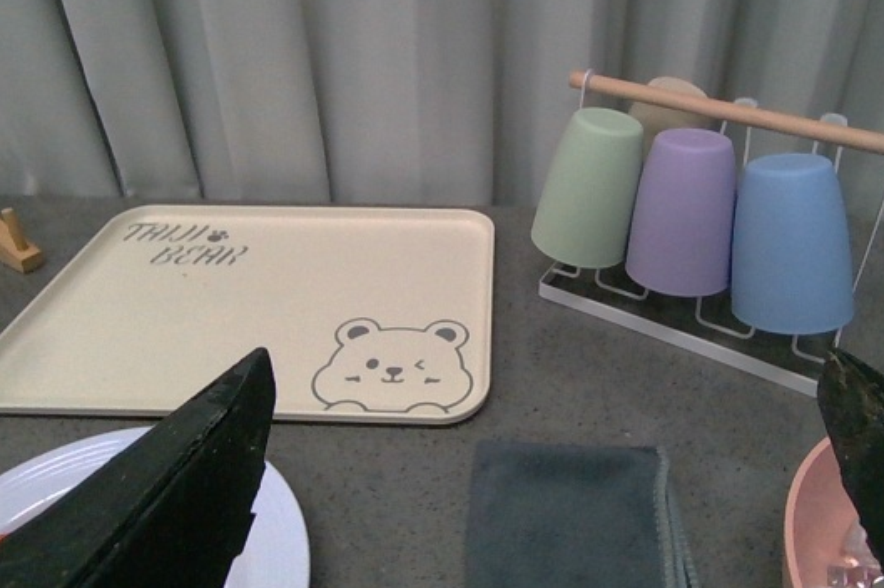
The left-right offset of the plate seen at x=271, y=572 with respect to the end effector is 0.115 m left.
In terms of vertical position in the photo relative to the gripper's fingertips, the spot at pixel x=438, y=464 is further down.
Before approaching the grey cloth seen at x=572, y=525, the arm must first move 0.045 m right and 0.274 m down.
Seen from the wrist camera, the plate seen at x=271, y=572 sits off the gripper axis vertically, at 0.259 m down.
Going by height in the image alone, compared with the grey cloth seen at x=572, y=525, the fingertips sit higher.
